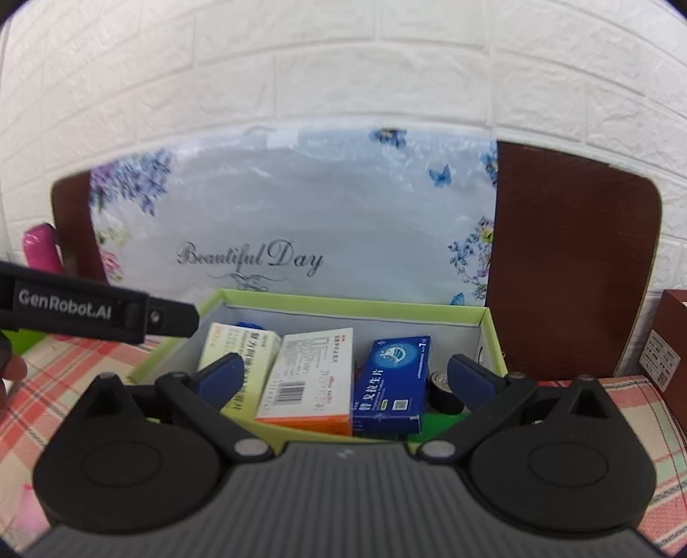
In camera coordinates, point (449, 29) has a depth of 21 cm.
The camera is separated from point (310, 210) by 28 cm.
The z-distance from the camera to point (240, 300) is 33 cm.
